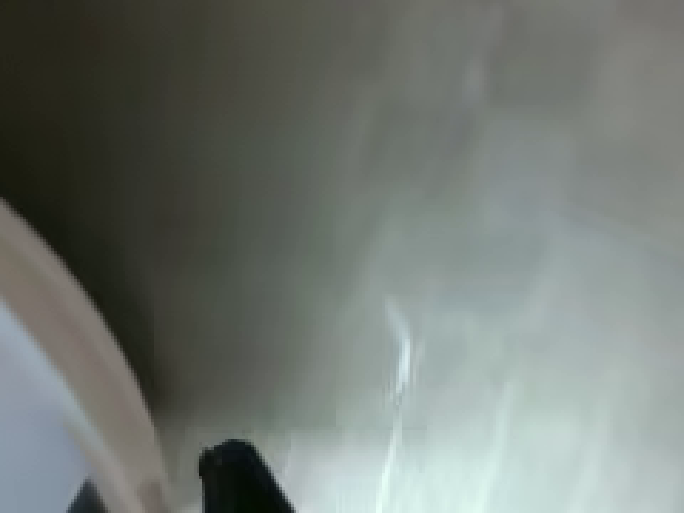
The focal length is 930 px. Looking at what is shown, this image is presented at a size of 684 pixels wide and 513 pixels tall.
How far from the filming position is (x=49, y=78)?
9.8 centimetres

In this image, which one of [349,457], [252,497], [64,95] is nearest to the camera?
[252,497]

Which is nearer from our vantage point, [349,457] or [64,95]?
[64,95]

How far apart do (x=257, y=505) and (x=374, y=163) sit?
45 mm

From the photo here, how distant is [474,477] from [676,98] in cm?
5.2

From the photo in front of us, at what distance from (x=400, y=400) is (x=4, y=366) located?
4.8 centimetres

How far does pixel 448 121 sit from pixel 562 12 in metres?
0.02

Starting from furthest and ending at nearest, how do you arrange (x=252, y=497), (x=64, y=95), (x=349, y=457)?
(x=349, y=457) → (x=64, y=95) → (x=252, y=497)

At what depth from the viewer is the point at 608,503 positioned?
0.424 ft

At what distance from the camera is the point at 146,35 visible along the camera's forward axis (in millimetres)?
99

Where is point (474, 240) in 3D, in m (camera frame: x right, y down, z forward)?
(0.015, -0.002, 0.115)

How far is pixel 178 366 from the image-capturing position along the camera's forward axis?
0.363 feet

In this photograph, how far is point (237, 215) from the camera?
10.7 cm

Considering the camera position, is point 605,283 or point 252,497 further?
point 605,283

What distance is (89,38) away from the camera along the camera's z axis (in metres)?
0.10

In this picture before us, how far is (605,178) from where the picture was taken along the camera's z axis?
11.6 cm

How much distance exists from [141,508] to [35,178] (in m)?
0.04

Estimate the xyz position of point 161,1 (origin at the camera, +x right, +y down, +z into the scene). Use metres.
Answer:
(-0.020, -0.028, 0.098)

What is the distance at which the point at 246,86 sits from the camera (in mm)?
103

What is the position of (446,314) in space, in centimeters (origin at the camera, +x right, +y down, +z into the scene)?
(1.2, 0.7, 11.7)

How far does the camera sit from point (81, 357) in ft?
0.35

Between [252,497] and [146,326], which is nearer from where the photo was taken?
[252,497]

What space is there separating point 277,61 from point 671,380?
6.4 cm
